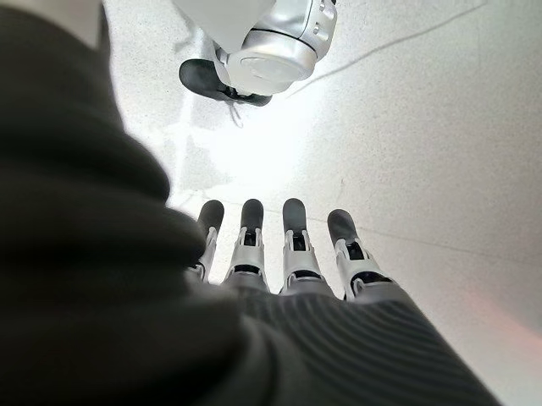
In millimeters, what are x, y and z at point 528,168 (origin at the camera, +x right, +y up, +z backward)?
(555, 72, -483)

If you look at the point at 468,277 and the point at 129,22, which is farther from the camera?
the point at 468,277

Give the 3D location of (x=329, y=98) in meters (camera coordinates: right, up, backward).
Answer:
(0.151, 0.201, -0.473)

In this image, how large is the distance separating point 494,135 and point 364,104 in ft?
0.856

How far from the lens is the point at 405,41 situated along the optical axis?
44.3 centimetres

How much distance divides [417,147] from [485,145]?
127 mm

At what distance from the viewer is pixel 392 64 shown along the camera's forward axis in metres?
0.455

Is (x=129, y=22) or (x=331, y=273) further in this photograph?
(x=331, y=273)

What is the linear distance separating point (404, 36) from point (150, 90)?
1.517ft

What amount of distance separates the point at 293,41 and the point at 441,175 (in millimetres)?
474

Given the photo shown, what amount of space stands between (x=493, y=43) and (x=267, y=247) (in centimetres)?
56.7

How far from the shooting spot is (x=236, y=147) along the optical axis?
49.4cm

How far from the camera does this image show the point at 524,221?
51.5 centimetres

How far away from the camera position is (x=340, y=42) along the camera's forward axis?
44.8cm

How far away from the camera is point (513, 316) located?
59.1 centimetres

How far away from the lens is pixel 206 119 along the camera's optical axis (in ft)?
1.555

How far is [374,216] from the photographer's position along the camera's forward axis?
1.792 feet

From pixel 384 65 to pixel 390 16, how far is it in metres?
0.079

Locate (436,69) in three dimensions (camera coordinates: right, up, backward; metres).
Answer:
(0.342, 0.247, -0.453)

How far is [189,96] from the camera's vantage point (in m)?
0.460
